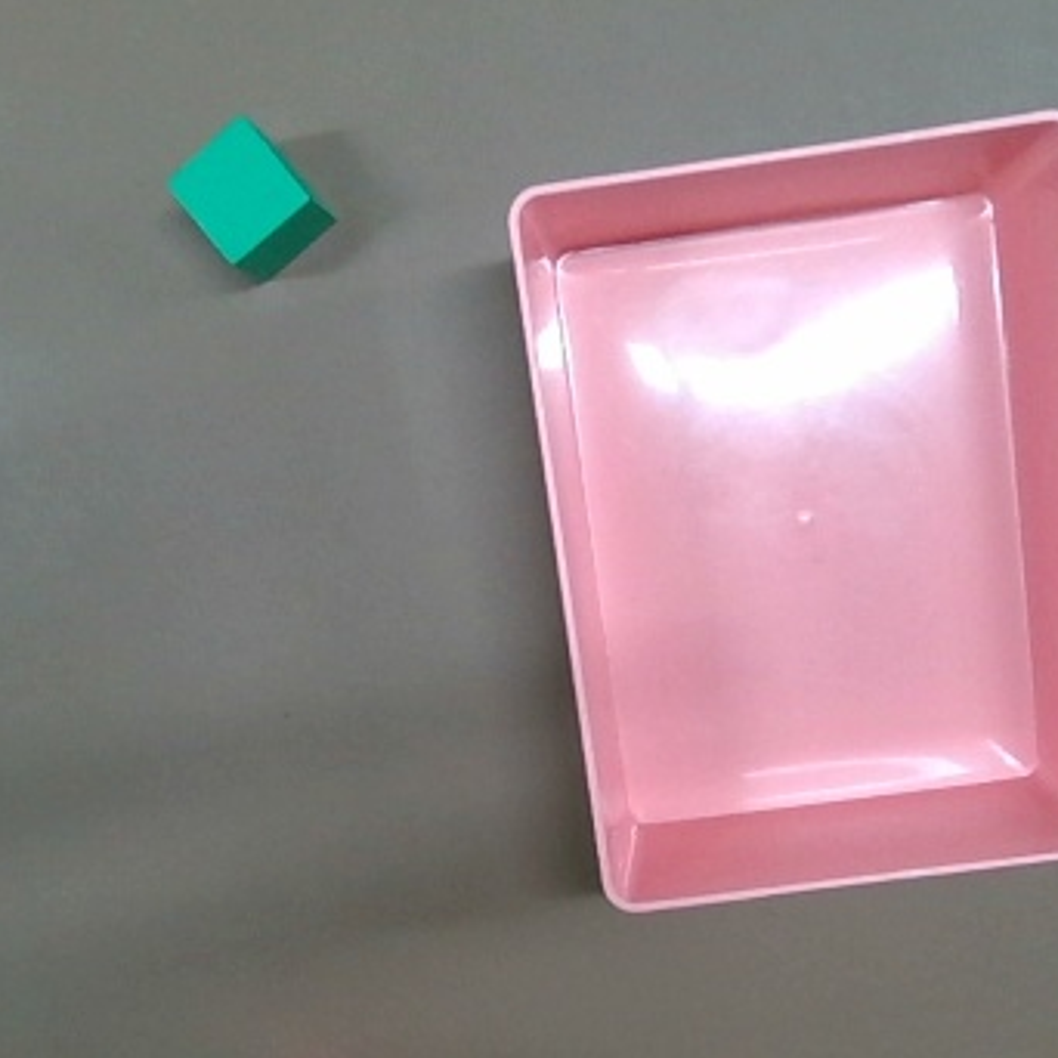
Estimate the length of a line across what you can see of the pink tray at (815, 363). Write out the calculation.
Real size ≈ 32.5 cm
Edges: (793, 153), (887, 877)
Apparent size = √((887 − 793)² + (877 − 153)²) = 730 px
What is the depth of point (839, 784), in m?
0.64
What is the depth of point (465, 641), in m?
0.63
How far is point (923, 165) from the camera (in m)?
0.53
